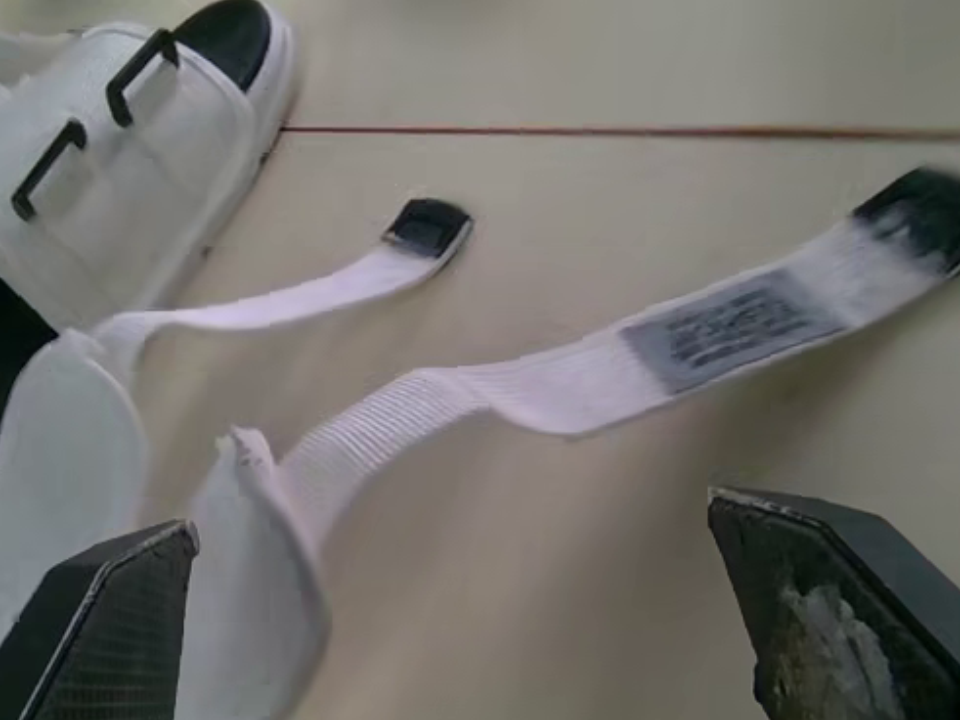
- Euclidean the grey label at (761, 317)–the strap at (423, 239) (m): 0.097
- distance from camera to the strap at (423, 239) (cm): 21.6
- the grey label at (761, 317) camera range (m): 0.153
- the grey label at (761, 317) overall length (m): 0.036
